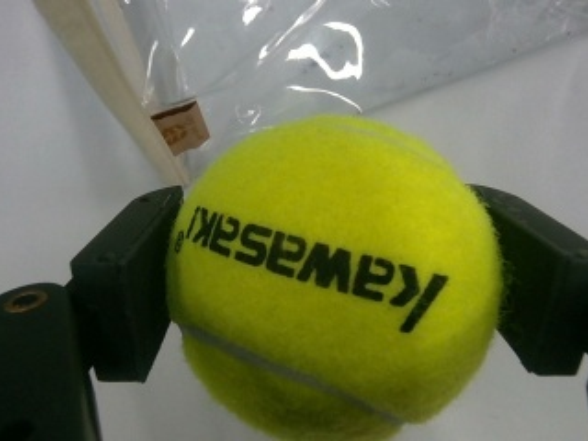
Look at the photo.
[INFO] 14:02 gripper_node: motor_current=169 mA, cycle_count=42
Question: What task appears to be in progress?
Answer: Gripping a ball.

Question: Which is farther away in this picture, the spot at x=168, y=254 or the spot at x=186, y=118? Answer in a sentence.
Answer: Of the spot at x=168, y=254 and the spot at x=186, y=118, the one farther from the camera is the spot at x=186, y=118.

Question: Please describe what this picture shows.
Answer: A yellow tennis ball with black lettering is held between two black gripper fingers above a white surface, with clear plastic and a pale strip in the background.

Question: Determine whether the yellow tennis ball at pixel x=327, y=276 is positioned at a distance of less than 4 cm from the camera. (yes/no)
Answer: No.

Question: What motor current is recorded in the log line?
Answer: The recorded motor current is 169 mA.

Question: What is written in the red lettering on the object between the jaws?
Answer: The lettering is black, reading "Kawasaki".

